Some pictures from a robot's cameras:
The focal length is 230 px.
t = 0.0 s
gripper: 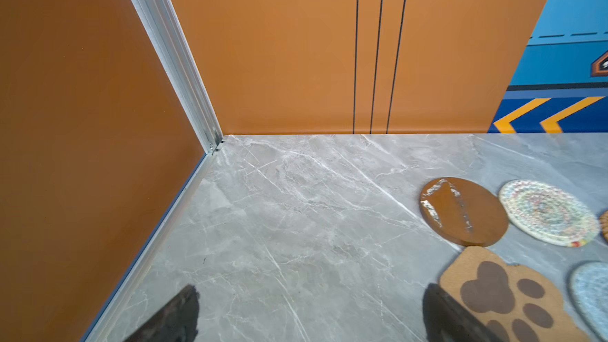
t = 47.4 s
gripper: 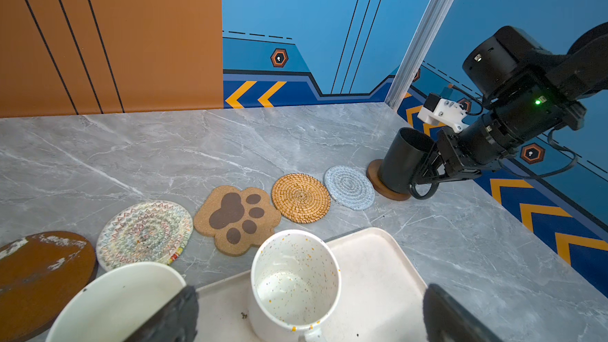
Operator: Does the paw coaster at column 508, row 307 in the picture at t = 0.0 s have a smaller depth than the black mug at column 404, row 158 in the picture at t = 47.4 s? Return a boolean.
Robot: true
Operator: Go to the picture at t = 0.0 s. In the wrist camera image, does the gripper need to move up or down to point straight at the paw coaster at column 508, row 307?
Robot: down
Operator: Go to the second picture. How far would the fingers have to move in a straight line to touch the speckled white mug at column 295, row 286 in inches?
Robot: 9.0 inches
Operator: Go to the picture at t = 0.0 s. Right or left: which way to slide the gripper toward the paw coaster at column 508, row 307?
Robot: right
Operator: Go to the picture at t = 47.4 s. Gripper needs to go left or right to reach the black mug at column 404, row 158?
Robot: right
